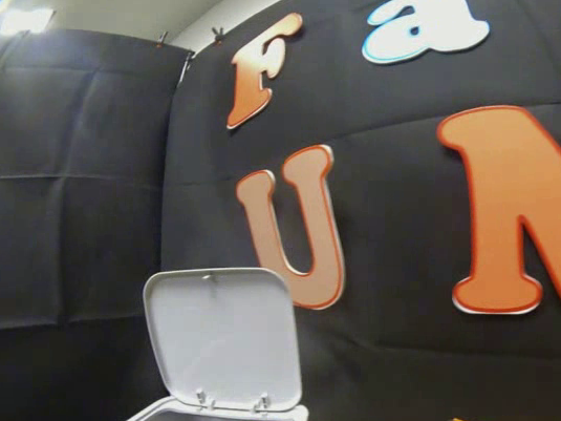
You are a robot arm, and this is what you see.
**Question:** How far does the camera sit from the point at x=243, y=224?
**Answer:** Around 73.4 centimetres

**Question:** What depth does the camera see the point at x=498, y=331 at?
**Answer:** Around 35.0 centimetres

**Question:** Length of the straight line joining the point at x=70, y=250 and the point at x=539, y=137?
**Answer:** Around 108.9 centimetres

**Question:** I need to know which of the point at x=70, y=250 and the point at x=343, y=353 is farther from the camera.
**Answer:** The point at x=70, y=250

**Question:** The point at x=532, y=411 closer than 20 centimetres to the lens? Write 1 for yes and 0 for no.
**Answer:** 0

